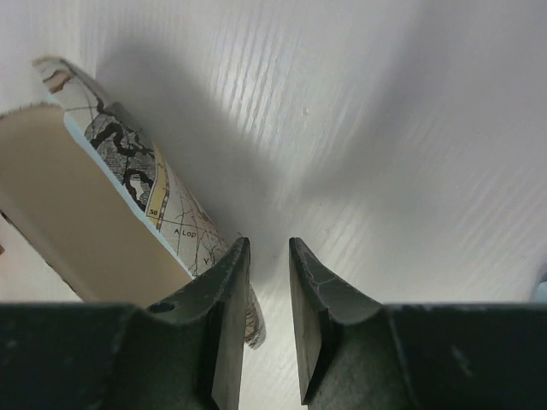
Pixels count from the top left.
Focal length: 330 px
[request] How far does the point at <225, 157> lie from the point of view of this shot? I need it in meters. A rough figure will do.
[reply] 0.17 metres
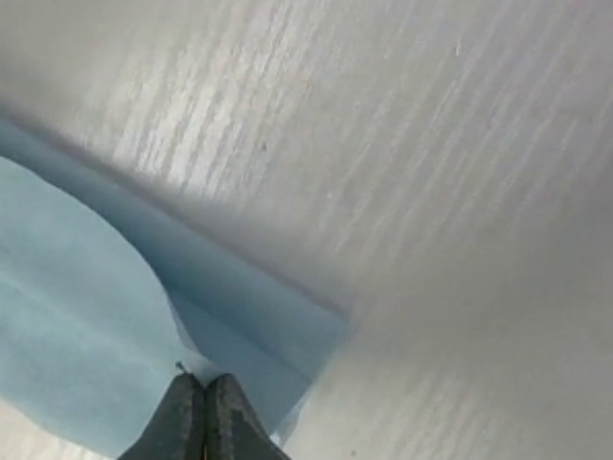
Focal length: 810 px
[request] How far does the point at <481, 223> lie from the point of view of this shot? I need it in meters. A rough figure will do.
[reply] 0.15 metres
